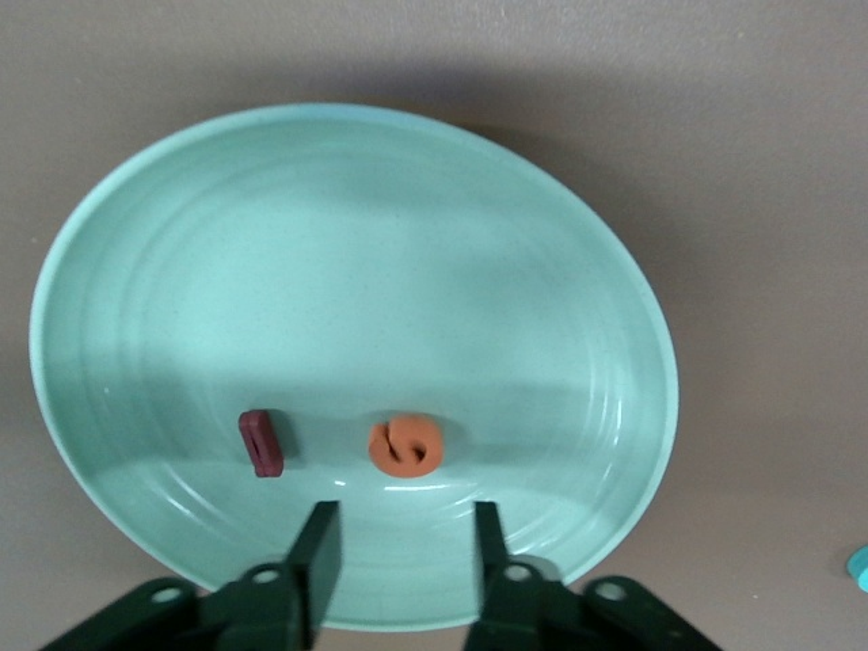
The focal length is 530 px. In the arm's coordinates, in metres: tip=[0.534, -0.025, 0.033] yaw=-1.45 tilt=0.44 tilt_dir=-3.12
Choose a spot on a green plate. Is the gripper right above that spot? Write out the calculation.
Green plate: pixel (339, 267)
Going straight down, the gripper lands at: (412, 469)
Offset right in the image ≈ -0.020 m
Offset up in the image ≈ 0.073 m
Image right, in the arm's axes = (cos(yaw), sin(yaw)) = (cos(-1.45), sin(-1.45)) = (0.121, -0.993)
Image up, in the arm's axes = (-sin(yaw), cos(yaw)) = (0.993, 0.121)
Move = offset right × image right + offset up × image up = -0.020 × (0.121, -0.993) + 0.073 × (0.993, 0.121) = (0.070, 0.029) m
New position = tip + move = (0.534, -0.025) + (0.070, 0.029) = (0.604, 0.004) m
Length of the move = √(0.070² + 0.029²) = 0.076 m
Lined up (within 0.02 m)? 0.076 ≥ 0.02, so no
